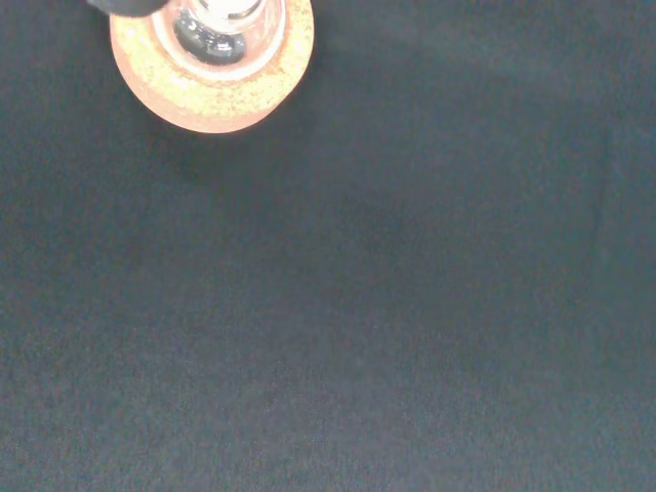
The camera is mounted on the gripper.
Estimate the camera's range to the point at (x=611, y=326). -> Roughly 338 mm.
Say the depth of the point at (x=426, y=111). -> Roughly 307 mm.
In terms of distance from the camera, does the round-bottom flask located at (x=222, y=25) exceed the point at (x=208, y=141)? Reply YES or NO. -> NO.
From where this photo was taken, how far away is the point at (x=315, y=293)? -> Roughly 286 mm.
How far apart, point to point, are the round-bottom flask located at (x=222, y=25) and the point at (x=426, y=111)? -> Roughly 116 mm.
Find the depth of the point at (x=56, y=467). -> Roughly 249 mm.
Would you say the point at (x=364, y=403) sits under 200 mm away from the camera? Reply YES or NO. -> NO.
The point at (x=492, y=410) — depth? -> Roughly 313 mm.
